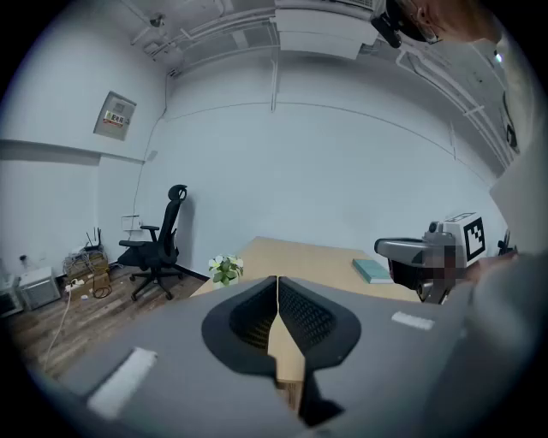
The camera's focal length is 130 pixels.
sensor-to-potted plant at (227, 269) distance (inches): 14.8
pixel (158, 162) or pixel (336, 221) nearer camera: pixel (336, 221)
pixel (366, 204) / the potted plant at (227, 269) distance (inches): 48.4
pixel (231, 275)/pixel (366, 204) farther from lens: pixel (366, 204)
camera range to pixel (234, 203) (inches): 47.8
